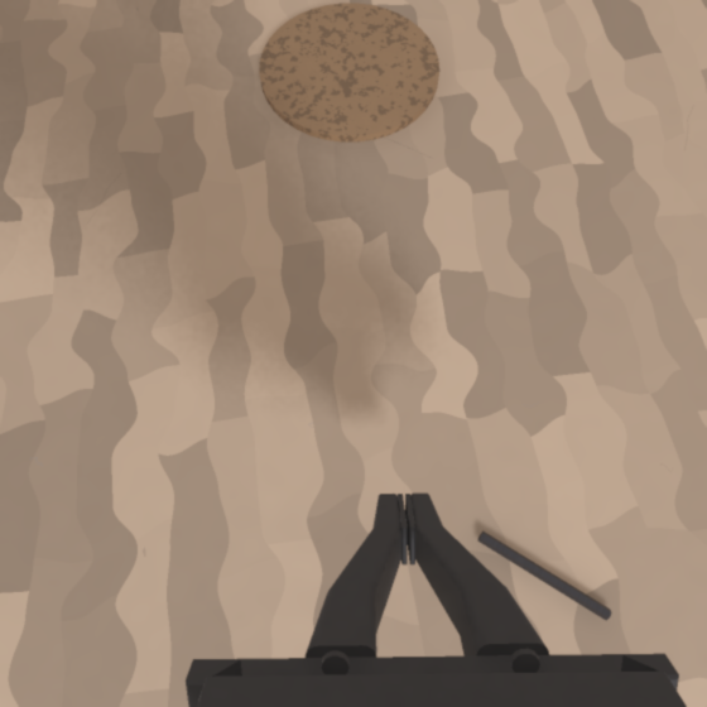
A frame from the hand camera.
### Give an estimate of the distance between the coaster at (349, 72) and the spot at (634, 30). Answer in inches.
Around 6.0 inches.

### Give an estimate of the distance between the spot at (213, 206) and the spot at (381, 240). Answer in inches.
Around 3.0 inches.

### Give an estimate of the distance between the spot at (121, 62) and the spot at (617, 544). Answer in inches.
Around 12.3 inches.

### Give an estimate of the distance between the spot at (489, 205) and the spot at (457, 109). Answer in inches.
Around 2.2 inches.

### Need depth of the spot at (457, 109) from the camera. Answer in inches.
Around 10.9 inches.

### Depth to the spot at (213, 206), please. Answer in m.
Around 0.256 metres.

